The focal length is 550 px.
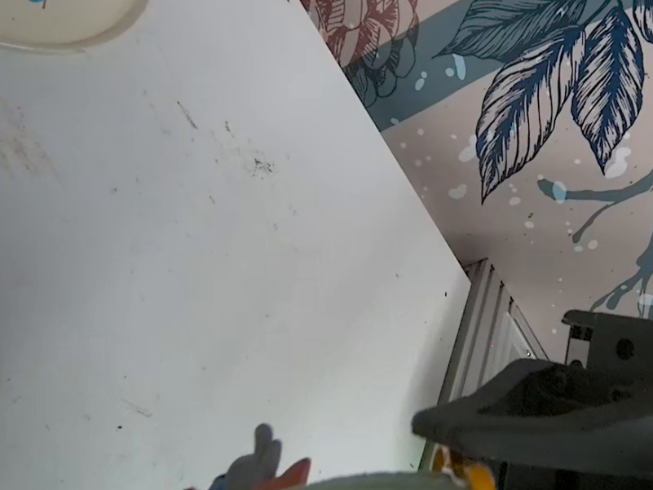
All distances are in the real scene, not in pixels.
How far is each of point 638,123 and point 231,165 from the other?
1.453 feet

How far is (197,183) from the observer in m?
0.424

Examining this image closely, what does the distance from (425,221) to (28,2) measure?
410mm

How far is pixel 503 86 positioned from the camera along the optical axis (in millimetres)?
613

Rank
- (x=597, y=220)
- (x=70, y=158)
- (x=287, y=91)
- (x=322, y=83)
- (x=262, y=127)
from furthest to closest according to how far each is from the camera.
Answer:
(x=597, y=220), (x=322, y=83), (x=287, y=91), (x=262, y=127), (x=70, y=158)

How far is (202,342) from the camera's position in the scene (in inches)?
15.30

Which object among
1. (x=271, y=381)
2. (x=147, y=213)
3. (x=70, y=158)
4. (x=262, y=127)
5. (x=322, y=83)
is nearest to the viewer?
(x=70, y=158)

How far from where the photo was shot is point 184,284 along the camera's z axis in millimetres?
393

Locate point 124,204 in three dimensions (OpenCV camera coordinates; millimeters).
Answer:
(-113, -24, 381)

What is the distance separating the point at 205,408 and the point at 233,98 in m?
0.226

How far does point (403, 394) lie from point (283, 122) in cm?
25.7

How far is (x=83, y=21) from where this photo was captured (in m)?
0.388

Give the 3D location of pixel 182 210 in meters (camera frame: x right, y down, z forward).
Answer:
(-0.088, -0.023, 0.410)

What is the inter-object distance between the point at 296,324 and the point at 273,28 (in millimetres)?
263

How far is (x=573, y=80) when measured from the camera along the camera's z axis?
57.2 cm

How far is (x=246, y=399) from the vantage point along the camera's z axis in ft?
1.308

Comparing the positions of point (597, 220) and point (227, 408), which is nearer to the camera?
point (227, 408)

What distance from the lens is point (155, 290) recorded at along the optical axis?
377mm

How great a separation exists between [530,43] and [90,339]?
48.6 centimetres

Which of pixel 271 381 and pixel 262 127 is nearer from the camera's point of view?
pixel 271 381

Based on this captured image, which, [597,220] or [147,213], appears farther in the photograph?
[597,220]

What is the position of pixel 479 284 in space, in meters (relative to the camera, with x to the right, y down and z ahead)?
(0.202, 0.050, 0.705)

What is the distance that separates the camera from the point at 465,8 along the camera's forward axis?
1.924 ft
